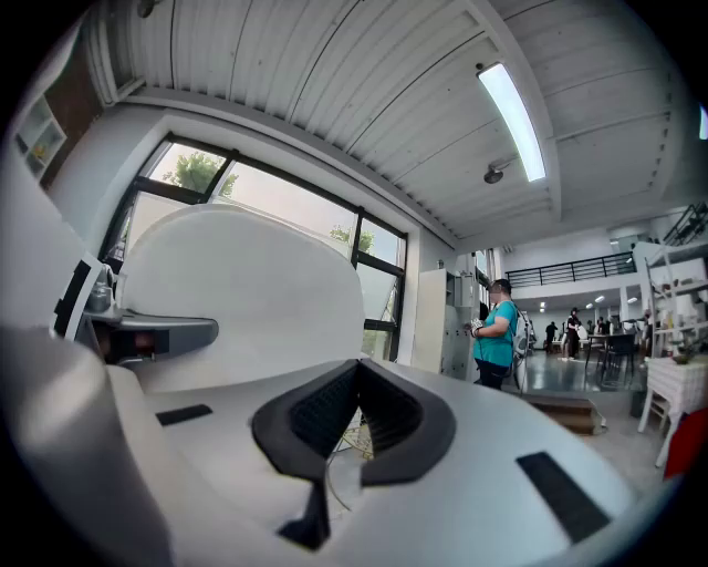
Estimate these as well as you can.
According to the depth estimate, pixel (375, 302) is 223 centimeters from the camera.
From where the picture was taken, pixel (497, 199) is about 181 centimeters away.
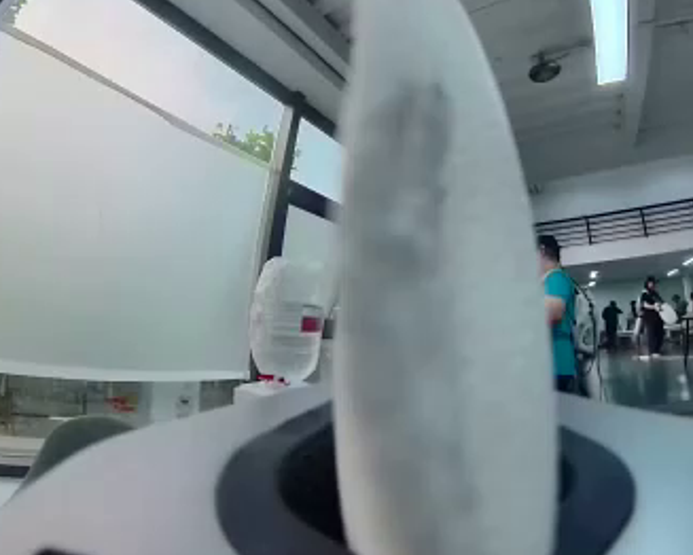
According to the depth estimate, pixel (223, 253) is 168 centimeters from the camera.
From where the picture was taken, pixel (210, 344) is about 165 centimeters away.
